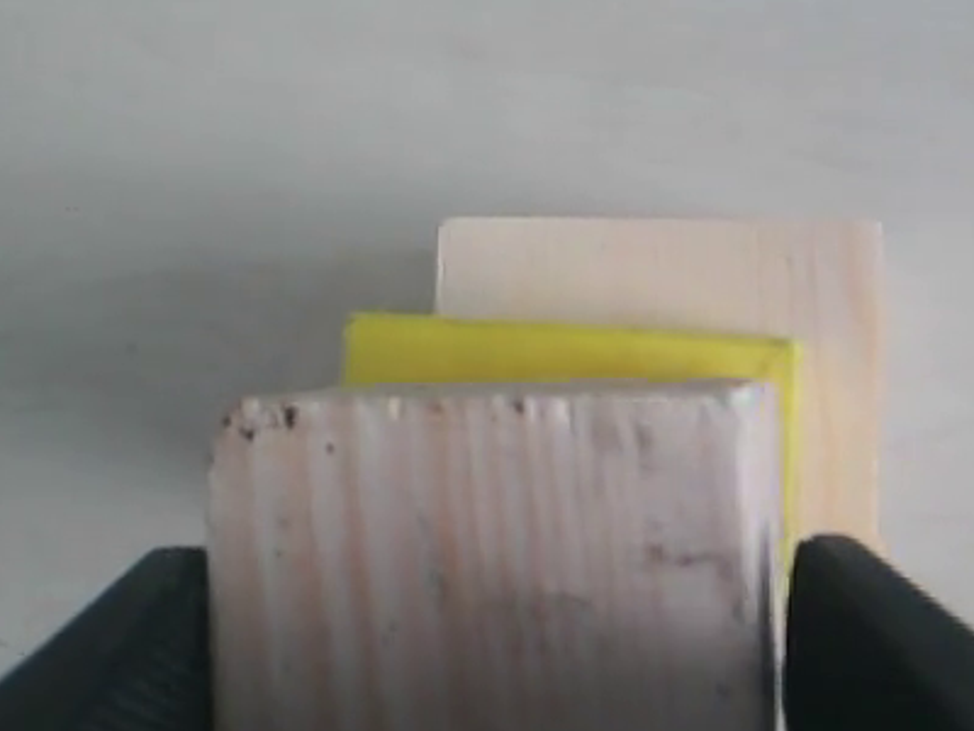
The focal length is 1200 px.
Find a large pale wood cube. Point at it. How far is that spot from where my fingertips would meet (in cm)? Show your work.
Where the fingertips would meet: pixel (503, 634), depth ~ 12.0 cm
Large pale wood cube: pixel (495, 625), depth ~ 10.3 cm
Forward = object depth - fingertip depth = 10.3 - 12.0 = -1.7 cm
Right of the fingertips ~ -0.1 cm
Down from the fingertips ~ -0.6 cm
Straight-line distance = sqrt(forward**2 + right**2 + down**2) = sqrt((-1.7)**2 + (-0.1)**2 + (-0.6)**2) = 1.8 cm
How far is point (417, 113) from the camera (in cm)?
31.7
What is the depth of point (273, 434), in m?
0.106
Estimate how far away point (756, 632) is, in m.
0.101
